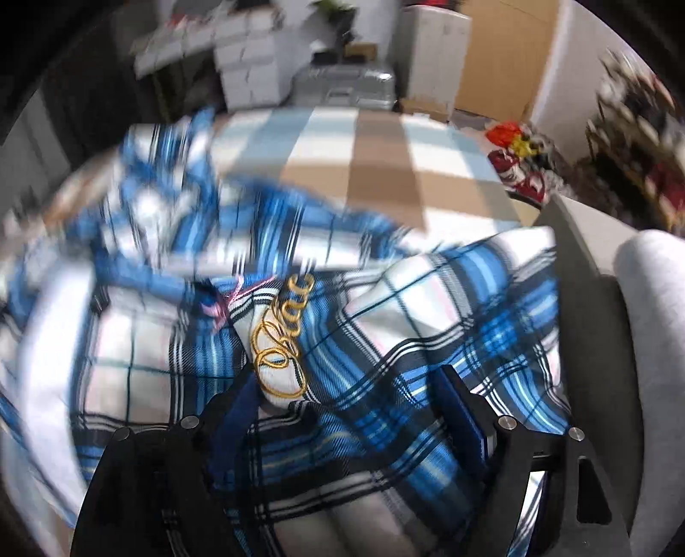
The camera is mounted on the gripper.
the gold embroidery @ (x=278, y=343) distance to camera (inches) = 4.9
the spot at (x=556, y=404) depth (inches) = 4.4
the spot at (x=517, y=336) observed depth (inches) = 4.8
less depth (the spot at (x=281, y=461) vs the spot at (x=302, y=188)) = spot at (x=281, y=461)
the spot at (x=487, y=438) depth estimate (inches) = 2.6
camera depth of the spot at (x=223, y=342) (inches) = 5.0
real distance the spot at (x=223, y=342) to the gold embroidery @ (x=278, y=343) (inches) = 1.3
